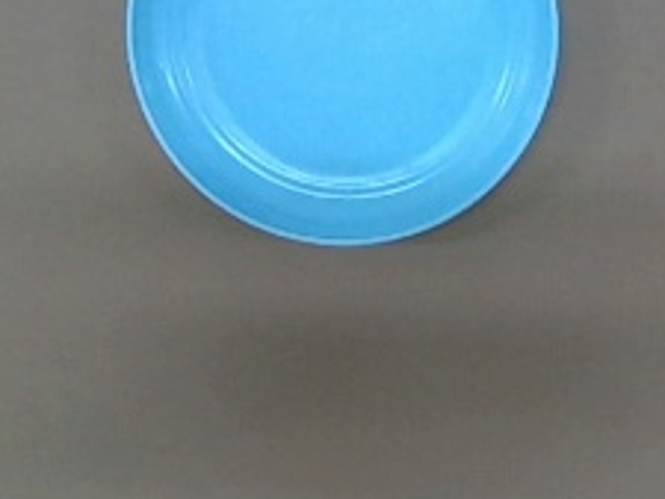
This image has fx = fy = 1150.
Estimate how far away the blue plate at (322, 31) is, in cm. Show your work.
True span ≈ 19.7 cm
Edges: (128, 31), (557, 31)
Apparent span = 557 - 128 = 429 px
Distance from the camera = focal length × true span / apparent span = 1150 × 19.7 / 429 = 52.8 cm
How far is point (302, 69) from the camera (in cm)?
54.5
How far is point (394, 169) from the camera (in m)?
0.549
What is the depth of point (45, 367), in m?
0.574
